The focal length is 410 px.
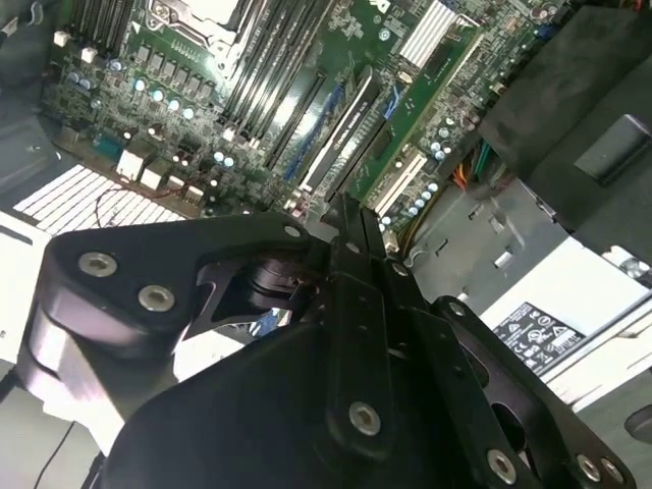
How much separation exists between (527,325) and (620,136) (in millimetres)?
113

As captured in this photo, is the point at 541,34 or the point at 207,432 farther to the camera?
the point at 541,34

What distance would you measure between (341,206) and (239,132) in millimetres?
190

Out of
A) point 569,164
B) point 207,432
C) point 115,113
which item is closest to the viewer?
point 207,432

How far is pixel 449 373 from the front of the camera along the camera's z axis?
85mm

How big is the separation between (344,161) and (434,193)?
0.084 meters

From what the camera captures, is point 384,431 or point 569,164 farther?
point 569,164

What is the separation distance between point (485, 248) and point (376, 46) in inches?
6.51

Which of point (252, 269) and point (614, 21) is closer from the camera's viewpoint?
point (252, 269)

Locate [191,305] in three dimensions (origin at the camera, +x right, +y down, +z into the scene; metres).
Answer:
(-0.025, 0.012, 0.077)

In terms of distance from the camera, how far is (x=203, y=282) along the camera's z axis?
95 mm

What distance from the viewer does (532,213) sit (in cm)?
24.1

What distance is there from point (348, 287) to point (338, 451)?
4.3 centimetres

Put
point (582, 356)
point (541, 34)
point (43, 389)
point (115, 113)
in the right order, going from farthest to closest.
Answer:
1. point (115, 113)
2. point (541, 34)
3. point (582, 356)
4. point (43, 389)

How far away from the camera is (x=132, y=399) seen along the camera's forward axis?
0.217 feet

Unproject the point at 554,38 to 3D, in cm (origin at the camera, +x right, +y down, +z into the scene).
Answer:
(15.4, -13.6, 26.7)

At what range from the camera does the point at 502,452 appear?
0.231 feet

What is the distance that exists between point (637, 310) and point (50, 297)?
10.87 inches

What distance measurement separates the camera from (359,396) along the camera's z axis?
69 millimetres

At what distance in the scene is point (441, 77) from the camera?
28.3 centimetres

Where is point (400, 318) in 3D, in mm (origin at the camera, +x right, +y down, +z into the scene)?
(20, 20, 107)

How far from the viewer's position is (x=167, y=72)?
1.008 ft

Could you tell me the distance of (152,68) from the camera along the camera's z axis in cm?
31.1
